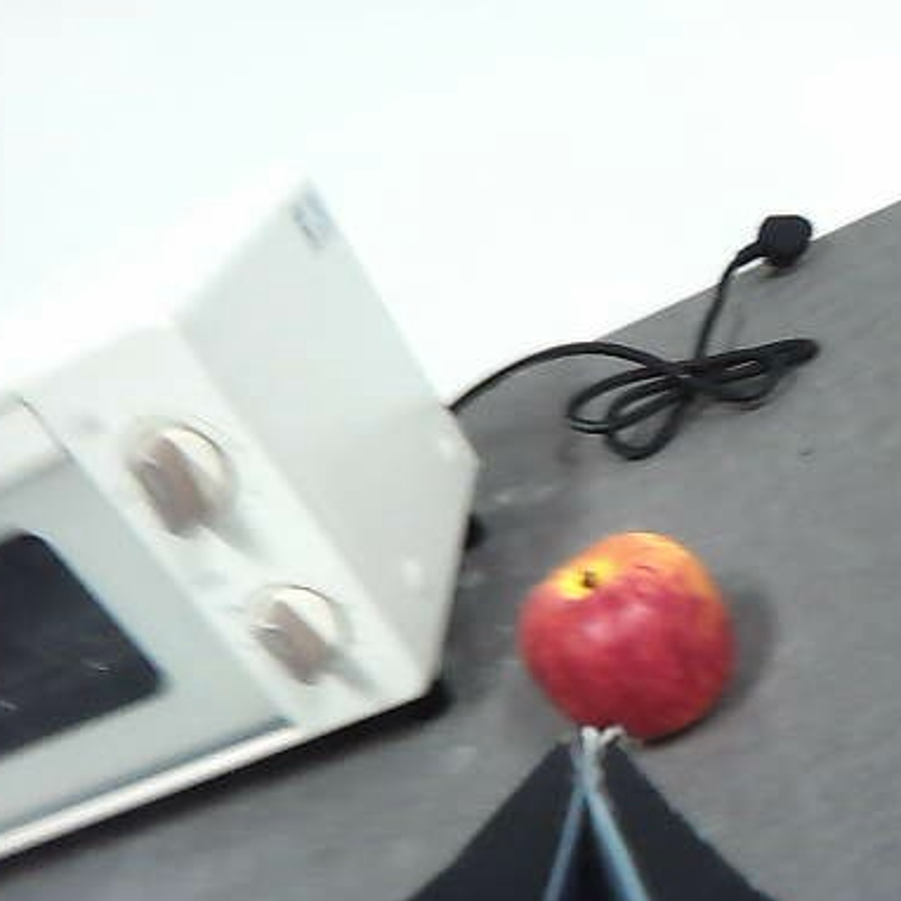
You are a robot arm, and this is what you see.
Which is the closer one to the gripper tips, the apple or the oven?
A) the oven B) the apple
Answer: B)
